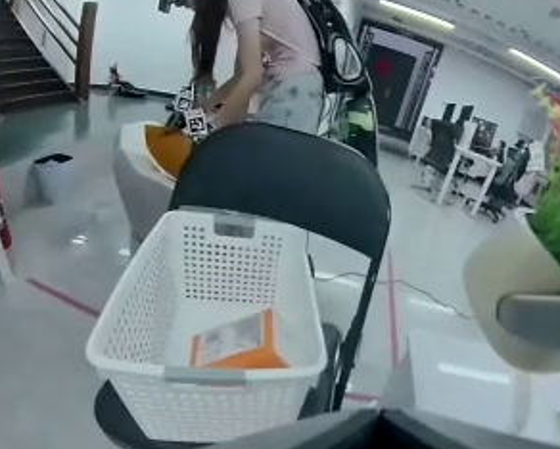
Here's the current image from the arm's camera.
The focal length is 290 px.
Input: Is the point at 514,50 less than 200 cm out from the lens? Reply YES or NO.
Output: NO
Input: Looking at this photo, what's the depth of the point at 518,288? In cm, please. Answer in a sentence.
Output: The point at 518,288 has a depth from the camera of 13.8 cm.
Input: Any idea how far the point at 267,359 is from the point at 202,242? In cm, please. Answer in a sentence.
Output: Measured in 3D, the distance from the point at 267,359 to the point at 202,242 is 27.5 cm.
